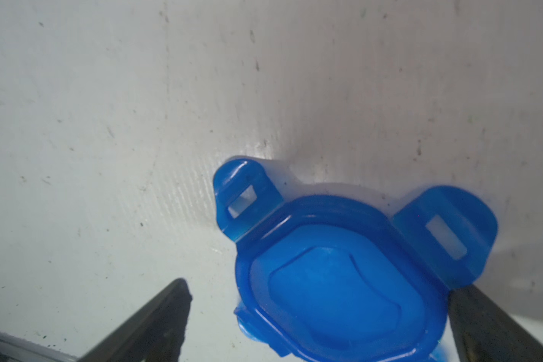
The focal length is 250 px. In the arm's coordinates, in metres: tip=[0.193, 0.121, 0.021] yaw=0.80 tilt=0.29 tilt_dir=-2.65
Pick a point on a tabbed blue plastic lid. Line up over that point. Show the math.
Tabbed blue plastic lid: at (335, 275)
Where the gripper would land: (309, 289)
Gap right in the picture ≈ 0.010 m
Gap up in the picture ≈ 0.008 m
Picture right, in the arm's axes = (cos(yaw), sin(yaw)) = (cos(0.80), sin(0.80)) = (0.697, 0.717)
Picture up, in the arm's axes = (-sin(yaw), cos(yaw)) = (-0.717, 0.697)
Move = gap right · picture right + gap up · picture up = 0.010 · (0.697, 0.717) + 0.008 · (-0.717, 0.697) = (0.001, 0.013) m
Goal = tip + move = (0.193, 0.121) + (0.001, 0.013) = (0.194, 0.134) m
Length of the move = √(0.001² + 0.013²) = 0.013 m
Lined up to begin with (within 0.02 m)? 0.013 < 0.02, so yes
